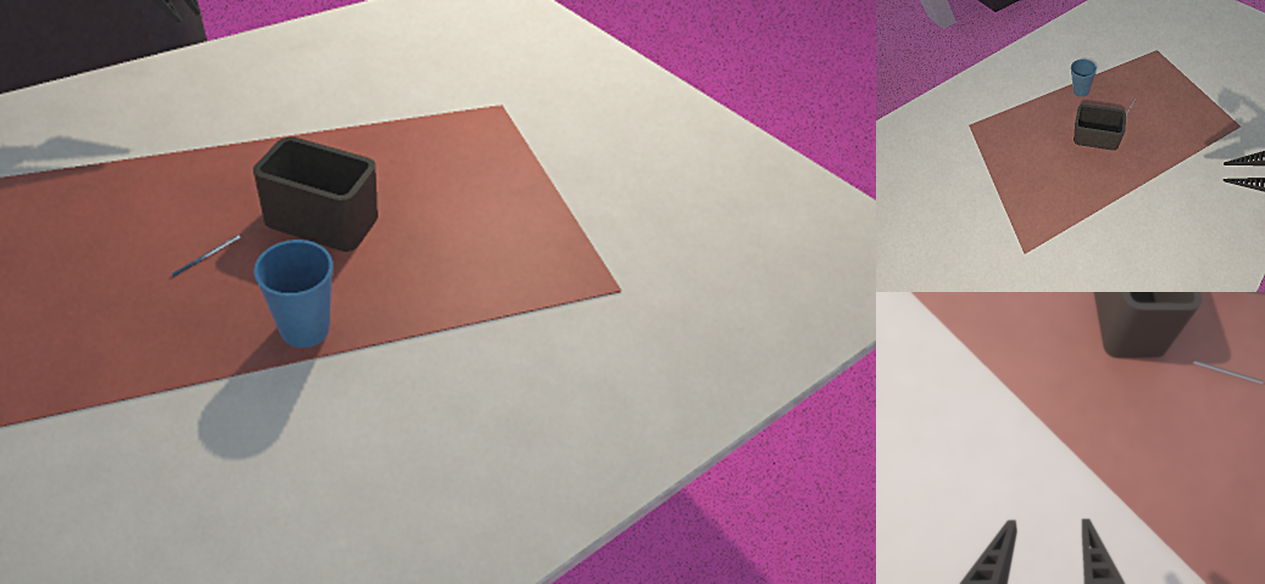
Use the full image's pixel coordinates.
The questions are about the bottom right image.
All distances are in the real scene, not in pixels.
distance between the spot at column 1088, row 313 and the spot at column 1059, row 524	0.23 m
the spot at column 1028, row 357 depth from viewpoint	0.30 m
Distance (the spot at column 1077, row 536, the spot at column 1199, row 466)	0.14 m
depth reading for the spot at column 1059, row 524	0.25 m
